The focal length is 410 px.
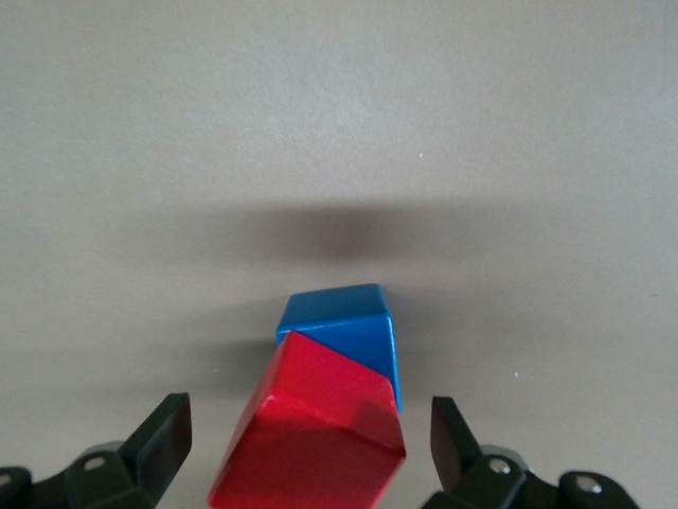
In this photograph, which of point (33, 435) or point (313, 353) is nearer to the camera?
point (313, 353)

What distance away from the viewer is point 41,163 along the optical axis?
0.203m

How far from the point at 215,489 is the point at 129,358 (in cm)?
12.1

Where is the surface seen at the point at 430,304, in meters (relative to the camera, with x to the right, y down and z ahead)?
(0.048, 0.026, 0.220)

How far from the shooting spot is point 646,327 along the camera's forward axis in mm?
224

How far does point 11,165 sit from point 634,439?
371 mm

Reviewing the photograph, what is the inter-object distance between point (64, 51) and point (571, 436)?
0.337 metres

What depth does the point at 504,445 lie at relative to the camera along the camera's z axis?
23.8 centimetres

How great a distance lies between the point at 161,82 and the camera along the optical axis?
7.71 inches

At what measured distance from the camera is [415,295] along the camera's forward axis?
0.219m

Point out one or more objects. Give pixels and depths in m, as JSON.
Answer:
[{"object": "small matte red cube", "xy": [309, 435], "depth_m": 0.129}, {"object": "small dark blue cube", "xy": [351, 322], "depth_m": 0.172}]

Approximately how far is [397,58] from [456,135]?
0.151ft

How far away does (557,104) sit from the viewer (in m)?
0.200

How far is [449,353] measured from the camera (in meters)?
0.226

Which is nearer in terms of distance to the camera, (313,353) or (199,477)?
(313,353)

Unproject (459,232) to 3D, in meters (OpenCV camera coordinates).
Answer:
(0.061, -0.012, 0.212)

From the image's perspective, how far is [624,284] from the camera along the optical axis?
0.219 metres
